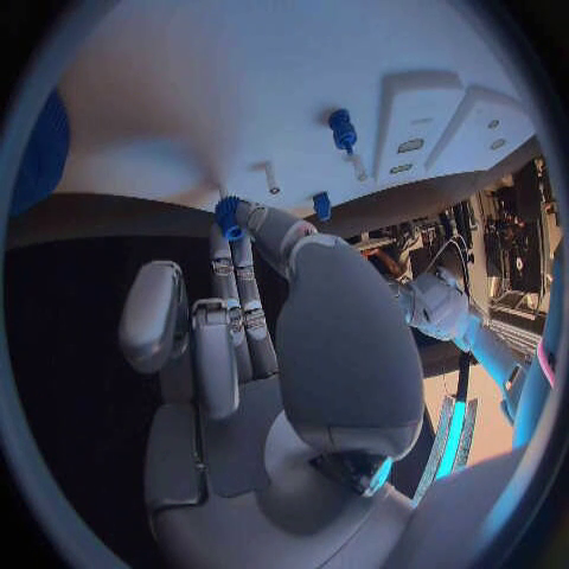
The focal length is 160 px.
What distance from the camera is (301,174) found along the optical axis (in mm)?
131

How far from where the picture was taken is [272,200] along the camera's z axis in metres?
0.169

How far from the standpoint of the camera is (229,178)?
11.1 cm

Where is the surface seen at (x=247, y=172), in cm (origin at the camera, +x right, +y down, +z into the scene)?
(-2.5, -6.9, 11.0)

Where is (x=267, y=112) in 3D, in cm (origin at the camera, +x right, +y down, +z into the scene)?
(-0.7, -7.2, 6.4)

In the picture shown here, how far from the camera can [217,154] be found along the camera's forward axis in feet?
0.274

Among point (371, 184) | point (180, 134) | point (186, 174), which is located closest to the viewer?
point (180, 134)

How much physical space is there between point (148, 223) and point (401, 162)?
26.4cm

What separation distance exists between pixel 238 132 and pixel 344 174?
0.374 ft

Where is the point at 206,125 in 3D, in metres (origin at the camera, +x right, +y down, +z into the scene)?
(-0.037, -0.065, 0.061)

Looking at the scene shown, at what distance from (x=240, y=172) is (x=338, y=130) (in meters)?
0.073

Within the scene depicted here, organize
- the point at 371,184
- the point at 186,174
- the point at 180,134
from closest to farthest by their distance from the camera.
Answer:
the point at 180,134
the point at 186,174
the point at 371,184

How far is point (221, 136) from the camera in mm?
72

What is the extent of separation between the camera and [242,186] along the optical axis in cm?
12.7

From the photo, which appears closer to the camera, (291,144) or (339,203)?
(291,144)

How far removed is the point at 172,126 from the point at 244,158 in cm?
5.2

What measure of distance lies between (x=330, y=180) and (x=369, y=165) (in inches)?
1.69

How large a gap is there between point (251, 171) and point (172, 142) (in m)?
0.062

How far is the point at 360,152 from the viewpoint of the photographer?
0.106m

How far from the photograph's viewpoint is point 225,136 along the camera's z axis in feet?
0.239

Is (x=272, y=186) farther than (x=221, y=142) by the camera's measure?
Yes

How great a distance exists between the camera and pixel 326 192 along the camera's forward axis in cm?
17.3

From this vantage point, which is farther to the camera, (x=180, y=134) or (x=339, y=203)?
(x=339, y=203)
